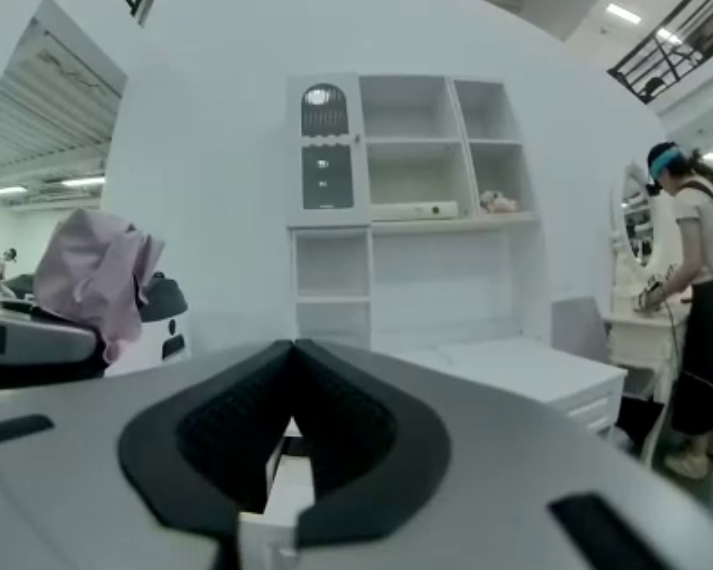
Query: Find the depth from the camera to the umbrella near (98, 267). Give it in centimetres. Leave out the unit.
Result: 13.6
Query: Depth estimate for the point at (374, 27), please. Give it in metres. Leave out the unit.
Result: 1.103
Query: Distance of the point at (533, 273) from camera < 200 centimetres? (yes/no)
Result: yes
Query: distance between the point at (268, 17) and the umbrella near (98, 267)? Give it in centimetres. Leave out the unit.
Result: 182.7
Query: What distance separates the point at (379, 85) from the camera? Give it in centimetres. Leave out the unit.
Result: 95.8
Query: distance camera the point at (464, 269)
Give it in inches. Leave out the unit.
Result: 48.2
